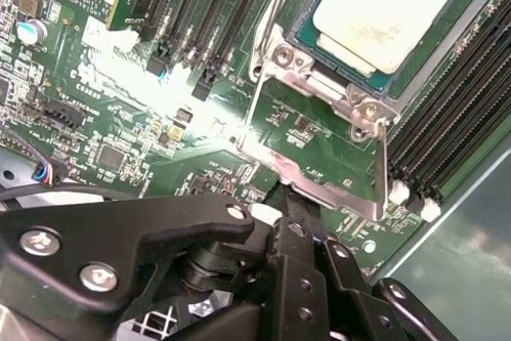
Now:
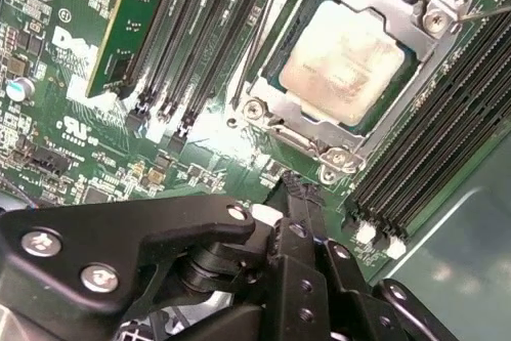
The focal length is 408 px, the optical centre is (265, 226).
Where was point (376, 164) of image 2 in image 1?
[411, 117]
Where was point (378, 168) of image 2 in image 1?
[414, 122]
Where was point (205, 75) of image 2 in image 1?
[232, 16]
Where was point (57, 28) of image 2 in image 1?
out of view
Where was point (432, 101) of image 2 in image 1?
[474, 47]
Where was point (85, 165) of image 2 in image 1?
[100, 120]
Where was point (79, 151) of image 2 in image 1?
[94, 104]
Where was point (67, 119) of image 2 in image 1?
[81, 68]
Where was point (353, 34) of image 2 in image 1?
out of view
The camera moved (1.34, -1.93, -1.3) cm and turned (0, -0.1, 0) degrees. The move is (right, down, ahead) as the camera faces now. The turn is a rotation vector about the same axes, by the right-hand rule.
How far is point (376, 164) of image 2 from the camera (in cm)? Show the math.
Match in image 1: (411, 117)
Lens distortion: small
Without the rotation = (411, 117) rotated by (0, 0.1, 0) degrees = (412, 117)
Shift in y = 117 - 164 = -47 px
Pixels from centre = 117 - 226 = -109 px
Depth = (focal length * move down - pixels from centre * move ahead) / shift = (408 * (-1.93) - (-109) * (-1.3)) / (-47) = (-787.44 - 141.7) / (-47) = -929.14 / (-47) = 19.8 cm
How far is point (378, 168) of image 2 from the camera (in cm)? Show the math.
Match in image 1: (414, 122)
Lens distortion: small
Without the rotation = (414, 122) rotated by (0, 0.1, 0) degrees = (415, 122)
Shift in y = 122 - 168 = -46 px
Pixels from centre = 122 - 226 = -104 px
Depth = (focal length * move down - pixels from centre * move ahead) / shift = (408 * (-1.93) - (-104) * (-1.3)) / (-46) = (-787.44 - 135.2) / (-46) = -922.64 / (-46) = 20.1 cm
